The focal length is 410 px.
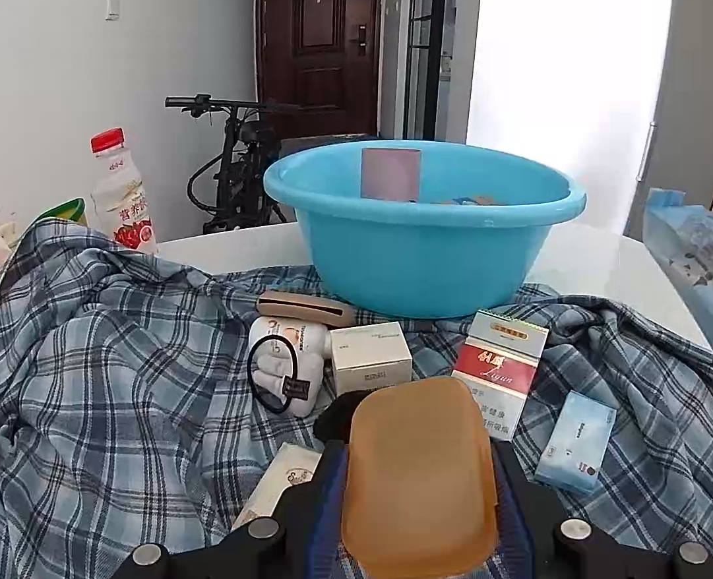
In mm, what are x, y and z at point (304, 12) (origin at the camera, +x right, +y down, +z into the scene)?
(-618, -2737, 3288)

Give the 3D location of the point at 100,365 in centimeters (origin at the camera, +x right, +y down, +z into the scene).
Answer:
(-19.1, 4.7, 25.2)

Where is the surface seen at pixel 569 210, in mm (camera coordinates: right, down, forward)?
(158, -65, 274)

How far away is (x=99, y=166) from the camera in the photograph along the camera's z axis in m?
0.370

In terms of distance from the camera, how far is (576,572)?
54 mm

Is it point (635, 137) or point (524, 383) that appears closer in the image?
point (524, 383)

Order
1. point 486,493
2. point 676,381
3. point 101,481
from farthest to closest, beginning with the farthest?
point 676,381 > point 101,481 > point 486,493

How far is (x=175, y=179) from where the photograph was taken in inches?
66.48

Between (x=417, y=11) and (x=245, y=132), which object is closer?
(x=245, y=132)

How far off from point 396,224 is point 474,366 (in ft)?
0.365

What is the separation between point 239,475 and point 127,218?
0.328 meters

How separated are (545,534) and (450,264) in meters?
0.242

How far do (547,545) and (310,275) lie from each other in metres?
0.389

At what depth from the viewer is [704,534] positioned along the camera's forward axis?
0.523 ft

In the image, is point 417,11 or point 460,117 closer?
point 460,117

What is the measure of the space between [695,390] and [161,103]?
188.3 centimetres

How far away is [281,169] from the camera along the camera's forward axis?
37.6 centimetres

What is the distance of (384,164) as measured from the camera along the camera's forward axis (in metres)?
0.409

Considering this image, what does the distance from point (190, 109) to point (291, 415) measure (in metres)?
1.206

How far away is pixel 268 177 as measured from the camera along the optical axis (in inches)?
13.42

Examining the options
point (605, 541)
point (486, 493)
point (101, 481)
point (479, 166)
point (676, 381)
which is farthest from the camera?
point (479, 166)

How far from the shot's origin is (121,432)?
0.783 ft

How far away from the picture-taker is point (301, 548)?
2.77 inches
